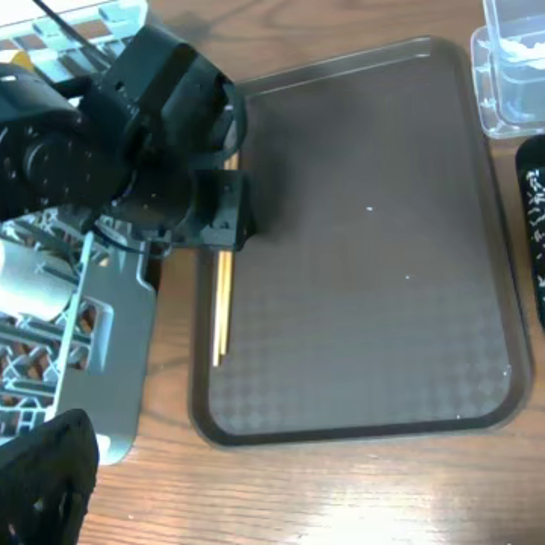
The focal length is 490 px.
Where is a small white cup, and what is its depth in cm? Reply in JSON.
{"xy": [8, 273], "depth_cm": 45.4}
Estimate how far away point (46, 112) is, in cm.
26.0
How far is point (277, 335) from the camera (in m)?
0.467
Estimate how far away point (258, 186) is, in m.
0.533
